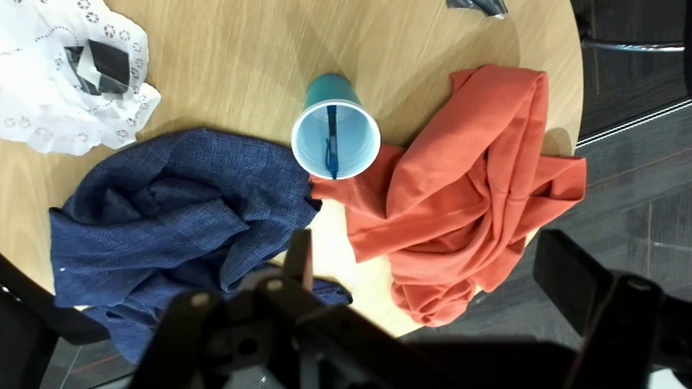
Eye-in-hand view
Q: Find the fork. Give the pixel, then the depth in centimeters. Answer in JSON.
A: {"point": null, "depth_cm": null}
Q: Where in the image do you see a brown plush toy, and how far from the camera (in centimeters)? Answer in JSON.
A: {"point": null, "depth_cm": null}
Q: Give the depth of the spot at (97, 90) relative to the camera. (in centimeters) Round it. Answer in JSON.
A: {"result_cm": 49}
